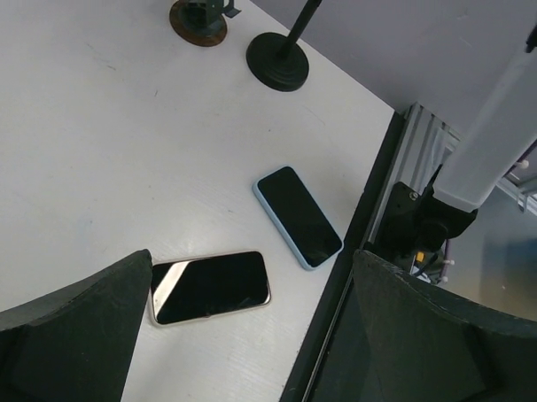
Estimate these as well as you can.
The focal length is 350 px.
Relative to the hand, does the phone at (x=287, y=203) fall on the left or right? right
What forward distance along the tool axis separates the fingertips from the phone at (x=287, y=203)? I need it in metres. 0.248 meters
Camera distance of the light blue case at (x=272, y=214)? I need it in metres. 0.482 meters
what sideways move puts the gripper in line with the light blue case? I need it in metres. 0.025 meters right
